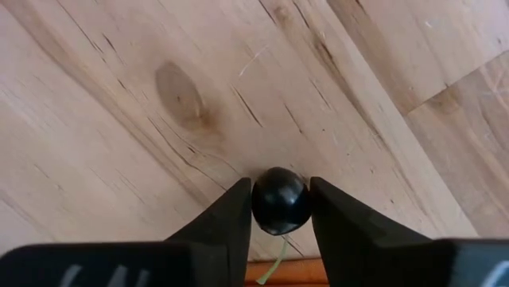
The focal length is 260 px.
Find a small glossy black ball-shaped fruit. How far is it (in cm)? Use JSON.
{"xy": [280, 195], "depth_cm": 9.5}
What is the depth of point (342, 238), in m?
0.073
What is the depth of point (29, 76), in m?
0.111
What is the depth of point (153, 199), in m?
0.125
